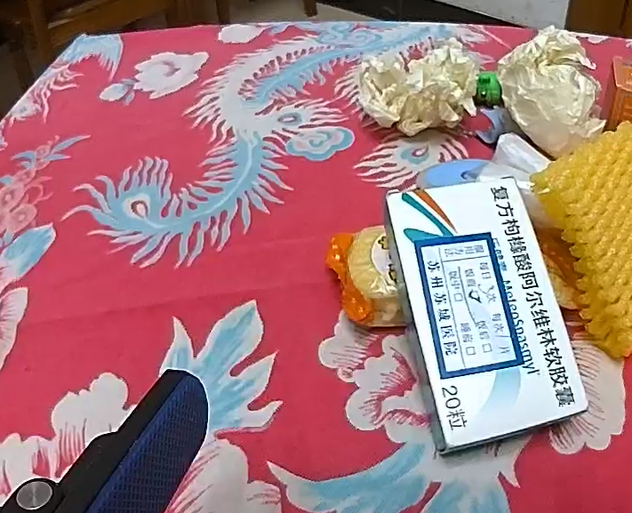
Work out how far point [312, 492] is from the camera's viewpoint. ~16.8 cm
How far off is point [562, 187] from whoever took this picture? ~18.1 cm
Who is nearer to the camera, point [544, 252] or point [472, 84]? point [544, 252]
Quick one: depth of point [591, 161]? ~18.3 cm
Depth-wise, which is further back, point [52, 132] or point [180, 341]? point [52, 132]
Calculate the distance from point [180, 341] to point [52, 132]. ~21.2 cm
